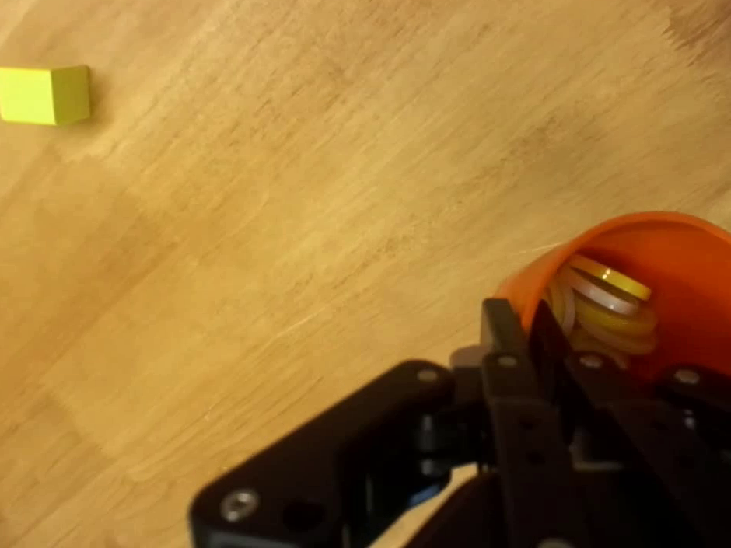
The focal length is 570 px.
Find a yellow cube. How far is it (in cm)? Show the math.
Pixel: (43, 94)
Opposite edges: (42, 68), (43, 123)
Span in the image = √((43 - 42)² + (123 - 68)²) = 55 px
True span ≈ 2.8 cm
Depth = focal length × true span / span in the image = 570 × 2.8 / 55 = 29.0 cm
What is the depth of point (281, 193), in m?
0.323
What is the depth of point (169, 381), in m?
0.370
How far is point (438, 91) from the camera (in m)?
0.292
